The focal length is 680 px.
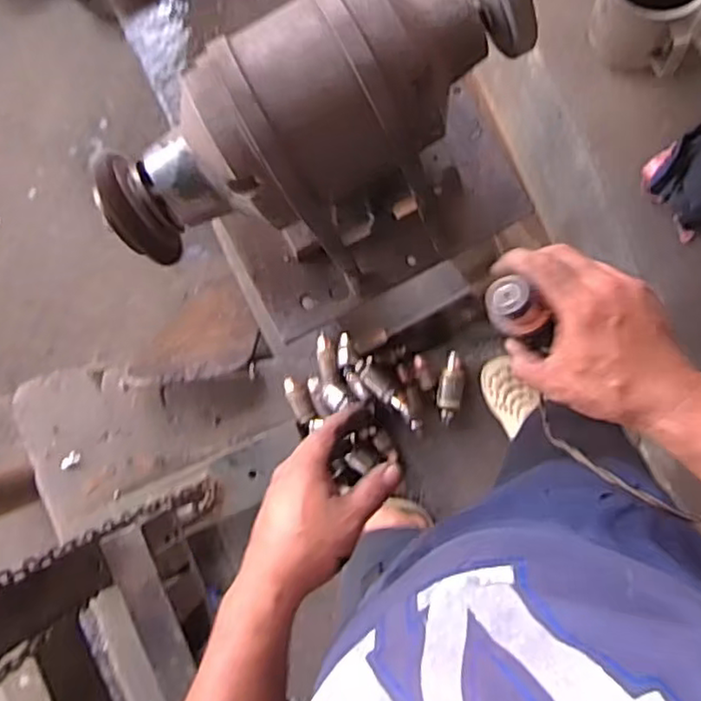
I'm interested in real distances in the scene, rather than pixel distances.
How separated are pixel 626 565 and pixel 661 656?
15.1 centimetres

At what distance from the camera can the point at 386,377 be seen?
1.451m

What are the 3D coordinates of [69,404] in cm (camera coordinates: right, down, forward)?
(-64.3, 12.0, 160.5)

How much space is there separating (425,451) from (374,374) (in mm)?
206

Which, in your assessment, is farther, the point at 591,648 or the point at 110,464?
the point at 110,464

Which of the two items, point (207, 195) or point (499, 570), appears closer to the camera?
point (499, 570)

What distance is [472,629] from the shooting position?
374 millimetres

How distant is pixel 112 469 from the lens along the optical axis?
5.201 ft

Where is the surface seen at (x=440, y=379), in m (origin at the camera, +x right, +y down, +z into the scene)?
(0.196, 0.060, 1.457)

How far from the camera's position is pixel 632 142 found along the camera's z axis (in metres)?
0.922

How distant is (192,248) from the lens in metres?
2.333

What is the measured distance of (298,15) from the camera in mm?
517

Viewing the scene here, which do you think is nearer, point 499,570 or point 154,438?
point 499,570

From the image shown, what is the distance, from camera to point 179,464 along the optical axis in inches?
61.73

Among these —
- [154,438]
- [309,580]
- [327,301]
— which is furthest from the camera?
[154,438]

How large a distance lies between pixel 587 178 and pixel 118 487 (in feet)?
4.006

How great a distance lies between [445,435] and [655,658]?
3.812 feet

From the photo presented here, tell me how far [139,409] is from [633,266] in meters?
1.124

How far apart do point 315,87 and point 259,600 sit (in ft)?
1.246

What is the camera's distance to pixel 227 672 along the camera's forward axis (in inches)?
18.73

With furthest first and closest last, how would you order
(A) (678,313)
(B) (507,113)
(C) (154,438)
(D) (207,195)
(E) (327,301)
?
(C) (154,438) > (B) (507,113) > (A) (678,313) > (E) (327,301) > (D) (207,195)

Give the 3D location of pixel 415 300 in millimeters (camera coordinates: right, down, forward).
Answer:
(140, -108, 1432)

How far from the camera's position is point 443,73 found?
0.538 metres
